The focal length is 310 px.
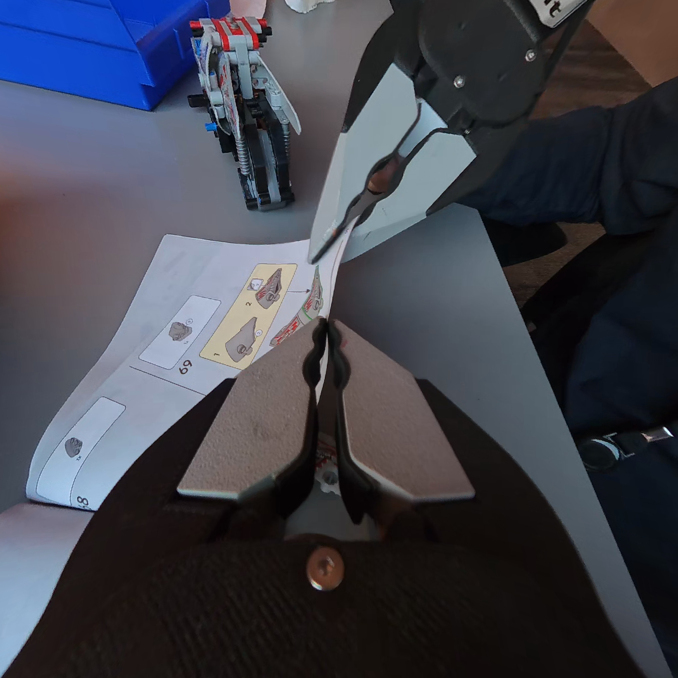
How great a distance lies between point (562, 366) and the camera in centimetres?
30.8

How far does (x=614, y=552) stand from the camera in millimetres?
172

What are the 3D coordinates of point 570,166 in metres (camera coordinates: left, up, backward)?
(-0.220, 0.165, -0.312)

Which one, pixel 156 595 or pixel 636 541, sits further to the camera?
pixel 636 541

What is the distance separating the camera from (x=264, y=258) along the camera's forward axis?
245mm

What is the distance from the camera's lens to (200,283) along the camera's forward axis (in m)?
0.23

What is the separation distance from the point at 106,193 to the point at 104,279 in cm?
9.4

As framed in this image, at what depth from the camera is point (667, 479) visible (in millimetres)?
228

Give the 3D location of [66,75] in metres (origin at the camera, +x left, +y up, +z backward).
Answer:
(0.263, 0.254, -0.301)

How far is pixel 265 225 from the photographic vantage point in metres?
0.26

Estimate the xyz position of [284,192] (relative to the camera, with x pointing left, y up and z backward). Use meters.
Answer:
(0.043, 0.113, -0.243)

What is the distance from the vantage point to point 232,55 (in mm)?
220

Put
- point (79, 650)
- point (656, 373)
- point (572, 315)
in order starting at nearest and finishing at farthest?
point (79, 650)
point (656, 373)
point (572, 315)

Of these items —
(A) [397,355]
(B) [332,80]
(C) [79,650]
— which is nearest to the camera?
(C) [79,650]

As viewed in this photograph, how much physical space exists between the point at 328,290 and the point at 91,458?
144mm

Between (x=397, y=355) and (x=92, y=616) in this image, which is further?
(x=397, y=355)

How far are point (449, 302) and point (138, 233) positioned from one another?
24.9 centimetres

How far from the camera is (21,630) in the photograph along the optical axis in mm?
121

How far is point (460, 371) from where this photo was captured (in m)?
0.22

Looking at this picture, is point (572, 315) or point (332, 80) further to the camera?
point (332, 80)

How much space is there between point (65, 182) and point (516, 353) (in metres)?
0.39

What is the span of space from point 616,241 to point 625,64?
11.675ft

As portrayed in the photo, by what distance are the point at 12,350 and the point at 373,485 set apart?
245 millimetres
